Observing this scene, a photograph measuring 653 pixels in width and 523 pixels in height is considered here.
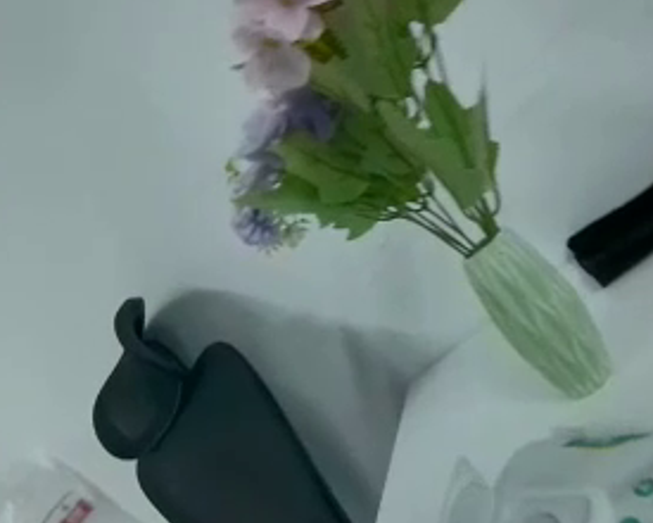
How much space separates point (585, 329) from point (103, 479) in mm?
1241

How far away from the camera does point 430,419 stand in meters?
0.342

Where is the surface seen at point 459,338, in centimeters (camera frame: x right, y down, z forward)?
(17.4, 9.8, 44.5)

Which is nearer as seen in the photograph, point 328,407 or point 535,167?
point 535,167

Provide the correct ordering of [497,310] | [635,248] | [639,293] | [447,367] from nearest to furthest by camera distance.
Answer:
[497,310] → [639,293] → [635,248] → [447,367]

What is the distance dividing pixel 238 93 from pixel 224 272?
0.778ft

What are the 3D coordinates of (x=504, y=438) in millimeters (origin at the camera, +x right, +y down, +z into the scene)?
(132, 131, 225)

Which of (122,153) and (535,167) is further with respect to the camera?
(122,153)

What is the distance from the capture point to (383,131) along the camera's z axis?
0.742 feet

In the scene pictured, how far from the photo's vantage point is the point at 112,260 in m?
0.611

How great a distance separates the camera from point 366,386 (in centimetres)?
51.5

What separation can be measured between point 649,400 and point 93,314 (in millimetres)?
826

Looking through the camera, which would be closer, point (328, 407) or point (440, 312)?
point (440, 312)

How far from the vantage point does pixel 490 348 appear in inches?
14.41

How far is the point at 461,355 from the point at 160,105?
0.523 meters

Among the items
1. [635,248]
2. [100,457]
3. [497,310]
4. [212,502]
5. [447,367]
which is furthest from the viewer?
[100,457]

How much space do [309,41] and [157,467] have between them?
27.60 inches

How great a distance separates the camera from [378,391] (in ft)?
1.672

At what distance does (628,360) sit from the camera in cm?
18.1

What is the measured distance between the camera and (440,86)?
0.632 ft

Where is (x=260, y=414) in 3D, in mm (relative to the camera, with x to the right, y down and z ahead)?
(-85, 176, 408)

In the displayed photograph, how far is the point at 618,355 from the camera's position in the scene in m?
0.192

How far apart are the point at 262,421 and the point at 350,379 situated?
6.33 inches
